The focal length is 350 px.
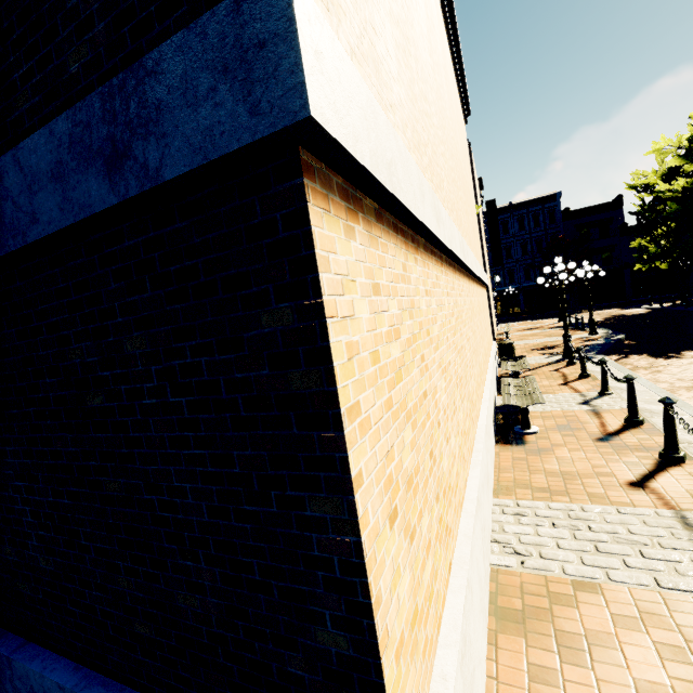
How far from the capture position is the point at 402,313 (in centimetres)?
190

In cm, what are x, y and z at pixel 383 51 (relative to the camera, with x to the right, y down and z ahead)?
(24, -188, 221)

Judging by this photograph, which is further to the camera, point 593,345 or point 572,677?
point 593,345

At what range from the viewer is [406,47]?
3031 millimetres

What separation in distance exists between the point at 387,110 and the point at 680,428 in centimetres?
691

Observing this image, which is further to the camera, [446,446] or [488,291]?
[488,291]

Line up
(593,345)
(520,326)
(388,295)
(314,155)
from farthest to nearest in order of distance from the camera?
(520,326) > (593,345) > (388,295) > (314,155)

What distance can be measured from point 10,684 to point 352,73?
3915 millimetres

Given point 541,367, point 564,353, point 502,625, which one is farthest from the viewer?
point 564,353

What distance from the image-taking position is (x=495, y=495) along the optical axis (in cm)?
463

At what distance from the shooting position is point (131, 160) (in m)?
1.18

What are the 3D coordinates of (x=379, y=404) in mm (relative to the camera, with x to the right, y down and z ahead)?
(135, 237, 1418)

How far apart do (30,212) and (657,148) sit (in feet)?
84.2

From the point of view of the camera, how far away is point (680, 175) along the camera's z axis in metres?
24.6

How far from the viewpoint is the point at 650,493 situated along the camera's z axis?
4.16 metres

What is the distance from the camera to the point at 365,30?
6.14 ft

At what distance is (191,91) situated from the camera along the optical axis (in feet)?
3.44

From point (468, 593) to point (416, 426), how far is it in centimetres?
121

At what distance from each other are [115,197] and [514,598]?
3971mm

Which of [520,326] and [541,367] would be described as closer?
[541,367]

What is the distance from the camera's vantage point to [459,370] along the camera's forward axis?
3.79 meters

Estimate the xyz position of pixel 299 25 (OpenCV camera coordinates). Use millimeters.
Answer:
(-122, -835, 901)

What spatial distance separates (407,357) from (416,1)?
181 inches
